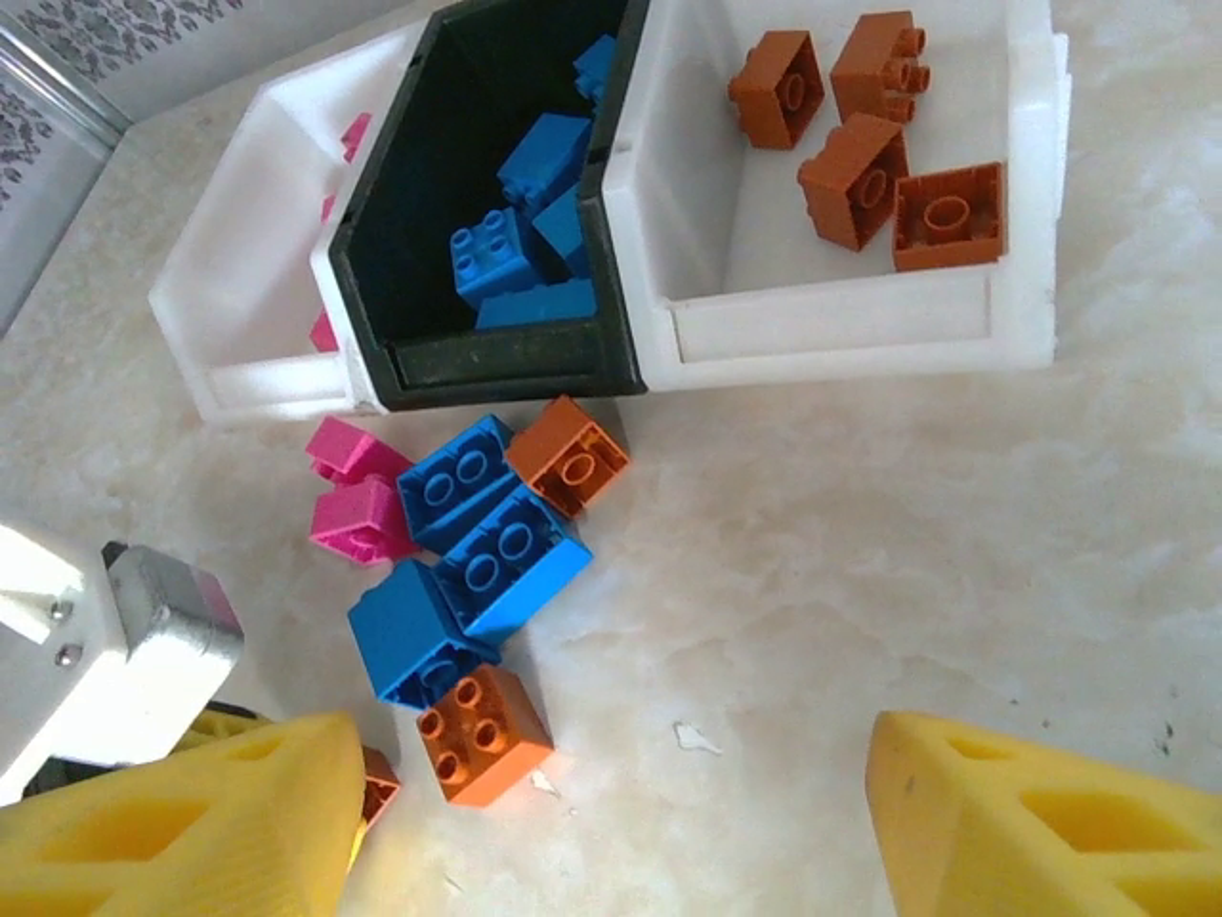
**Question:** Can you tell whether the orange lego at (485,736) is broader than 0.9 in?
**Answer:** Yep.

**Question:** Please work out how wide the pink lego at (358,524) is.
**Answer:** Around 1.5 in.

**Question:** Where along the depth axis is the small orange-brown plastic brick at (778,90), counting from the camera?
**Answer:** Around 11.4 in.

